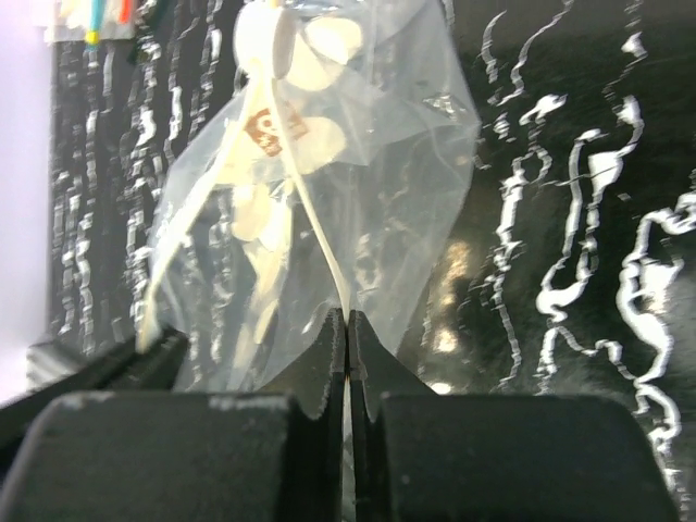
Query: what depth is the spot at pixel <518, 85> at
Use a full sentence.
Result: The estimated depth of the spot at pixel <518, 85> from the camera is 24.8 cm.
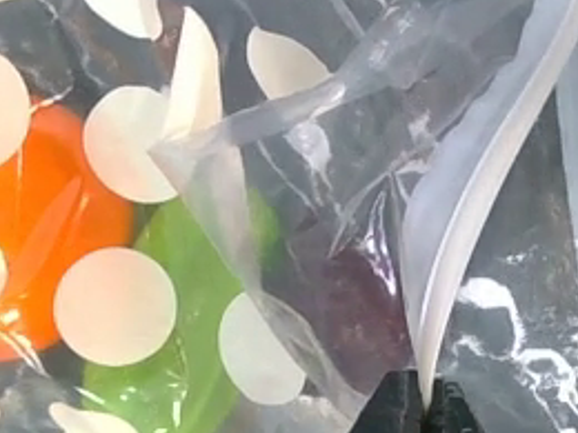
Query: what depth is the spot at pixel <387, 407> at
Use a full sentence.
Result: The estimated depth of the spot at pixel <387, 407> from the camera is 11.8 cm.
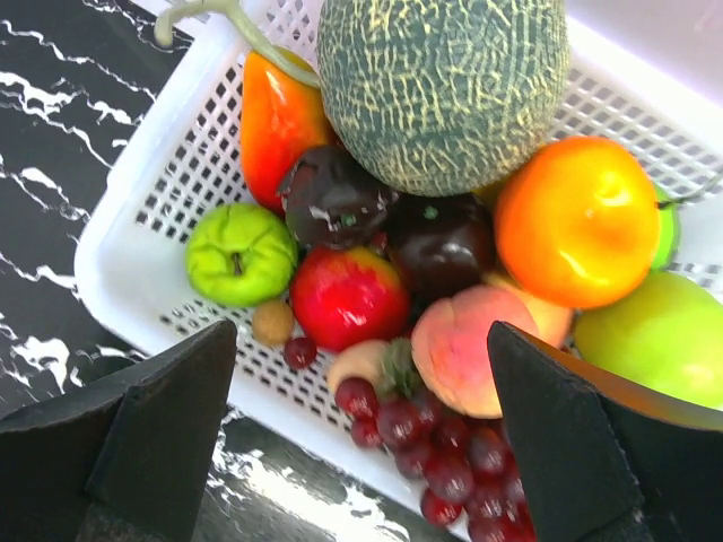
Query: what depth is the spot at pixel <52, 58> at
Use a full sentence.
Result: The estimated depth of the spot at pixel <52, 58> from the camera is 32.5 cm.
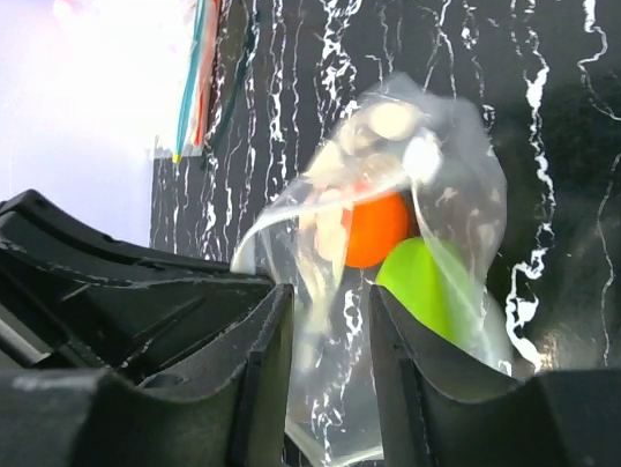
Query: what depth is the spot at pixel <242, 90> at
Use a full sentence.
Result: The estimated depth of the spot at pixel <242, 90> from the camera is 62.4 cm.
